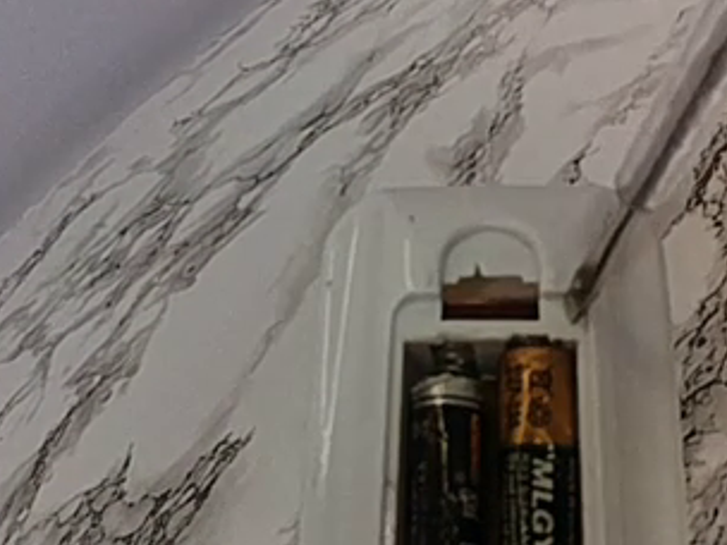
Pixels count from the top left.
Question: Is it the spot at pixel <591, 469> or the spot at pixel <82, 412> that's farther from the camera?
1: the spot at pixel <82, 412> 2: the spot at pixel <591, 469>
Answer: 1: the spot at pixel <82, 412>

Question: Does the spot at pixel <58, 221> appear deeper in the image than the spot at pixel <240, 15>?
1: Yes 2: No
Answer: 2: No

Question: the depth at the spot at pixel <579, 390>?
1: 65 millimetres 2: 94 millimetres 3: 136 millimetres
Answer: 2: 94 millimetres

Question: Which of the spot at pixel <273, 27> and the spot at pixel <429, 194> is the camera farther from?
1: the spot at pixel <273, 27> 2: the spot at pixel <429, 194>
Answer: 1: the spot at pixel <273, 27>

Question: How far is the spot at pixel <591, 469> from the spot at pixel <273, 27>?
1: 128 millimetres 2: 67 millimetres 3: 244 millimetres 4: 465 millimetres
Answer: 4: 465 millimetres

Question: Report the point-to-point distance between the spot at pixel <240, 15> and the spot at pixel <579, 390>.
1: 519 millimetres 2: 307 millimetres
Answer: 1: 519 millimetres

